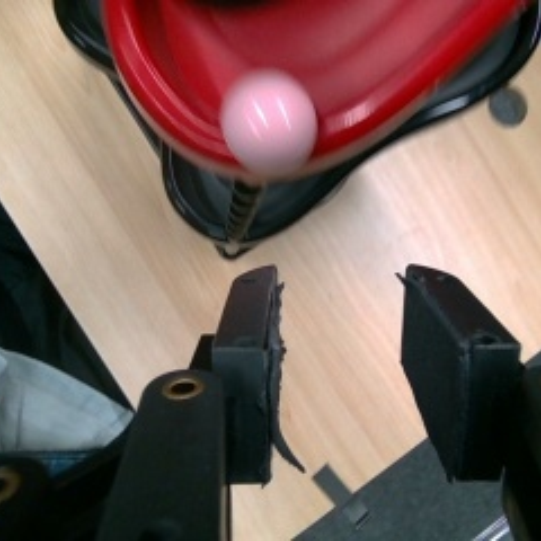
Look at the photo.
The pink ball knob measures 1.3 inches across.
